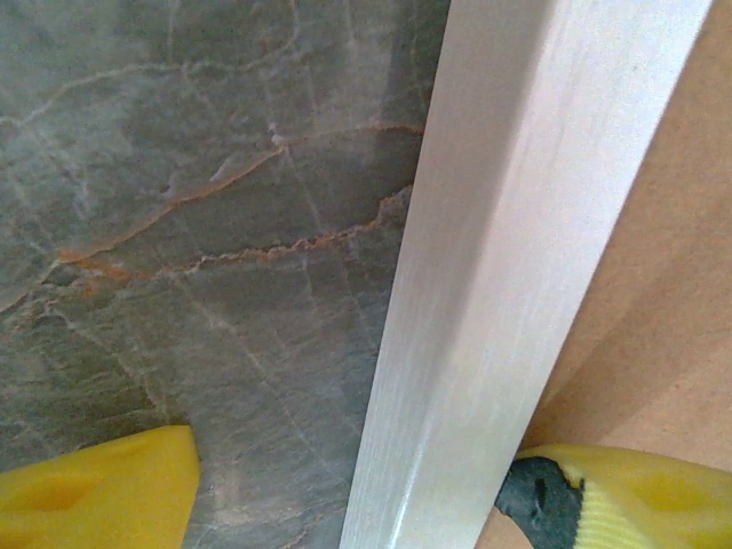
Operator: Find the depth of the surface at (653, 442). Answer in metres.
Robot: 0.123m.
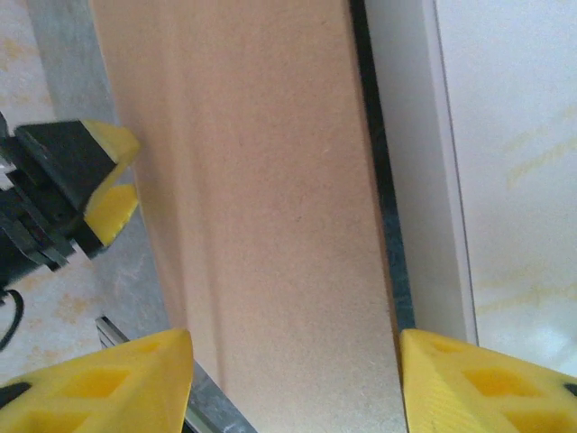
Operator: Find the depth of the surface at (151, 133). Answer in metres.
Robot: 0.238m.
